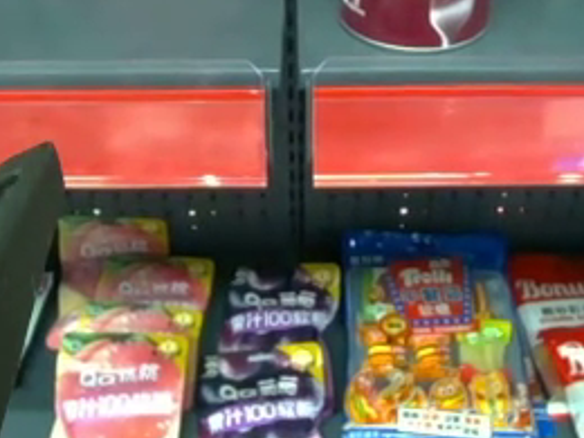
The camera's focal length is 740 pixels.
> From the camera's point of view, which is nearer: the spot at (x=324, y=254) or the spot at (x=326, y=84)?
The spot at (x=326, y=84).
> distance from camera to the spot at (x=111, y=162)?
28.8 centimeters.
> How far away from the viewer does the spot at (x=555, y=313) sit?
66.9 centimeters.
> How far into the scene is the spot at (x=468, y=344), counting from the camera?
63.2 centimeters.
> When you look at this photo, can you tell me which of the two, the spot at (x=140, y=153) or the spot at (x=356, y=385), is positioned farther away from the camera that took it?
The spot at (x=356, y=385).
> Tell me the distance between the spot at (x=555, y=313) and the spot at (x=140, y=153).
50.0 centimeters.
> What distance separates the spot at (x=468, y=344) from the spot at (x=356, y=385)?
10.7 centimeters.
